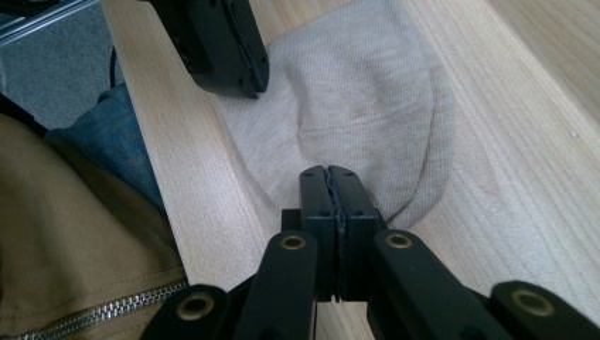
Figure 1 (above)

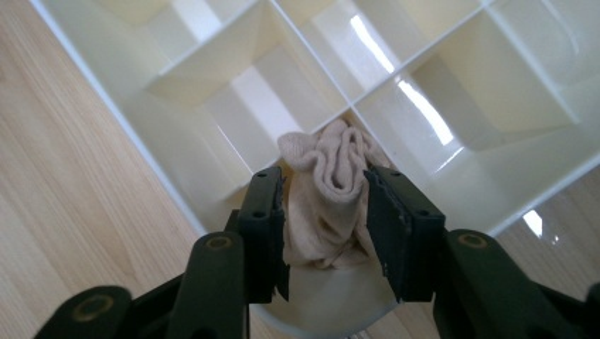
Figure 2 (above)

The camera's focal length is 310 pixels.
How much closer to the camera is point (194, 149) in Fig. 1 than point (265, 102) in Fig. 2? 3.3 centimetres.
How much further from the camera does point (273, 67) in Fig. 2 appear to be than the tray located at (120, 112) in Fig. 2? 7.1 centimetres.
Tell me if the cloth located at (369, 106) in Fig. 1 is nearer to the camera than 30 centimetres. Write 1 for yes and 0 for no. 1
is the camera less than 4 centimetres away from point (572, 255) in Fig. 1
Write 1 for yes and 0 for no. 0
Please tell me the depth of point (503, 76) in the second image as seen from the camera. 13.3 centimetres.
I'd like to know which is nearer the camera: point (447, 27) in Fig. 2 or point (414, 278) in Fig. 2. Point (414, 278) in Fig. 2.
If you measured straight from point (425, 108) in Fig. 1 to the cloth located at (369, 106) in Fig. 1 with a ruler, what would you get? 2.3 centimetres.
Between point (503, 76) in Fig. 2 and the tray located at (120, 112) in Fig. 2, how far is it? 15.2 centimetres.
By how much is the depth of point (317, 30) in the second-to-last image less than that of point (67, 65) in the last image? 3.8 centimetres.
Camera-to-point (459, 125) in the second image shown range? 16.4 centimetres.
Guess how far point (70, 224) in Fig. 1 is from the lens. 16.2 centimetres.
